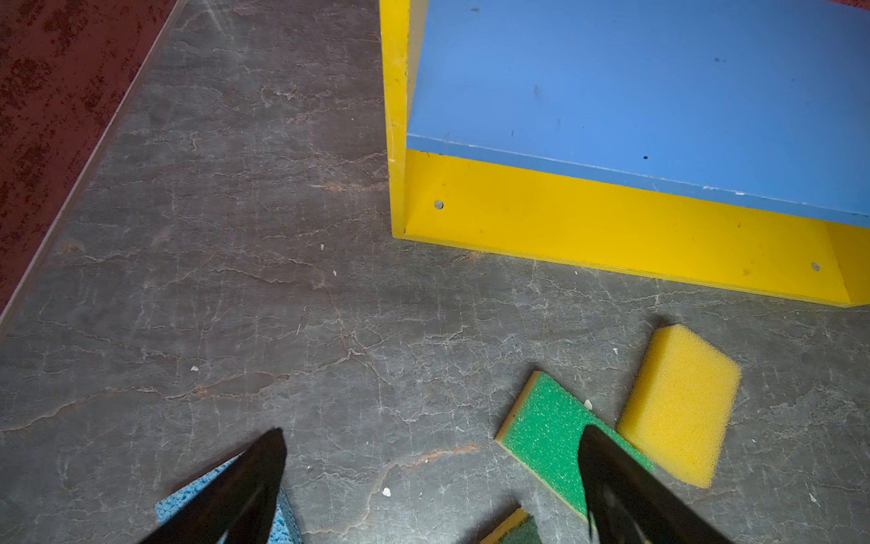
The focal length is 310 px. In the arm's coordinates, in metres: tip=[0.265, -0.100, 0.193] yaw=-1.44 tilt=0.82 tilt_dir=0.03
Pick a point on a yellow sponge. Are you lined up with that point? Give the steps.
Yellow sponge: pixel (678, 406)
Going straight down, the gripper lands at: (409, 407)
Gap right in the picture ≈ 0.232 m
Gap up in the picture ≈ -0.001 m
Picture right, in the arm's axes = (cos(yaw), sin(yaw)) = (cos(-1.44), sin(-1.44)) = (0.130, -0.991)
Picture up, in the arm's axes = (-sin(yaw), cos(yaw)) = (0.991, 0.130)
Move = gap right × picture right + gap up × picture up = 0.232 × (0.130, -0.991) + (-0.001) × (0.991, 0.130) = (0.029, -0.230) m
New position = tip + move = (0.265, -0.100) + (0.029, -0.230) = (0.294, -0.330) m
Distance to move = √(0.029² + (-0.230)²) = 0.232 m
Lined up (within 0.02 m)? 0.232 ≥ 0.02, so no
